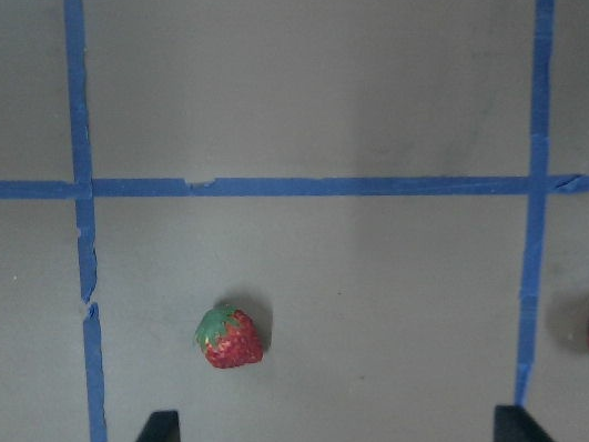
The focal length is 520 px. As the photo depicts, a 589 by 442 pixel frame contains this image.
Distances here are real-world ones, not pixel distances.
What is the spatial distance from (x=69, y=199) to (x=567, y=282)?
274mm

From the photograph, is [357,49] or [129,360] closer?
[357,49]

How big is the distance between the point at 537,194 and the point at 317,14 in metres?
0.149

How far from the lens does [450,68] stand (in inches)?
10.52

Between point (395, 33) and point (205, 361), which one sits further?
point (205, 361)

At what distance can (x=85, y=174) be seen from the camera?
0.895 feet

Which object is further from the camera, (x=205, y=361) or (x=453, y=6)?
(x=205, y=361)

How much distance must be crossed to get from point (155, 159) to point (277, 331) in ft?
0.375

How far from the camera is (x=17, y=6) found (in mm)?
262

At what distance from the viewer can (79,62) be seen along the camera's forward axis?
0.266 m

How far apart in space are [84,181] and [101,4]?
9.0 centimetres

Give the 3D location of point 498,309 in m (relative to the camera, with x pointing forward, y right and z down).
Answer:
(0.284, 0.113, 0.049)

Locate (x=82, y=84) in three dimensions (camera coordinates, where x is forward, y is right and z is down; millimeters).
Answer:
(267, -109, -70)

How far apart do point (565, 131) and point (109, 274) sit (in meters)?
0.255

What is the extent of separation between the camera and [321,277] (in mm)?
282

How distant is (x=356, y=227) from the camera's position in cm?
27.8

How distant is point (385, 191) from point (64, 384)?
0.209 meters

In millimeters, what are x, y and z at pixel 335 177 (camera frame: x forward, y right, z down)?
(274, 22, -23)

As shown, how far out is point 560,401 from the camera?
0.292 m

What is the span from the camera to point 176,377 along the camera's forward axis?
289 mm

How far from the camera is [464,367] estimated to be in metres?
0.289
